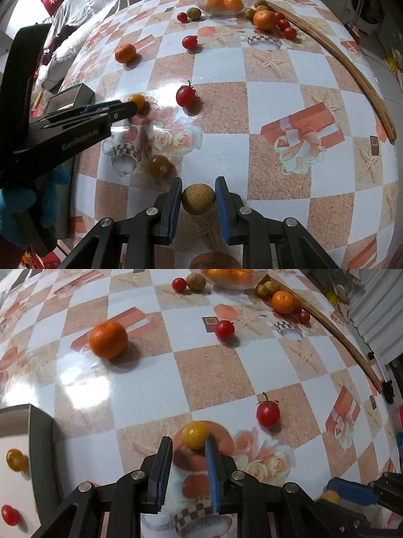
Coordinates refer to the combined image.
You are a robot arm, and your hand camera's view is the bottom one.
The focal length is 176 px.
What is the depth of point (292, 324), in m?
0.213
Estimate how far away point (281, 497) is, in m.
0.064
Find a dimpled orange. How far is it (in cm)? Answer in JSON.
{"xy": [107, 338], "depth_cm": 14.0}
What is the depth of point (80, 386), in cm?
15.0
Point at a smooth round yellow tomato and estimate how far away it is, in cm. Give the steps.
Location: (195, 435)
Endpoints: (188, 448), (201, 420)
Apparent span = sqrt((201 - 188)^2 + (448 - 420)^2) = 31 px
True span ≈ 2.4 cm
Depth = focal length * true span / apparent span = 176 * 2.4 / 31 = 13.6 cm
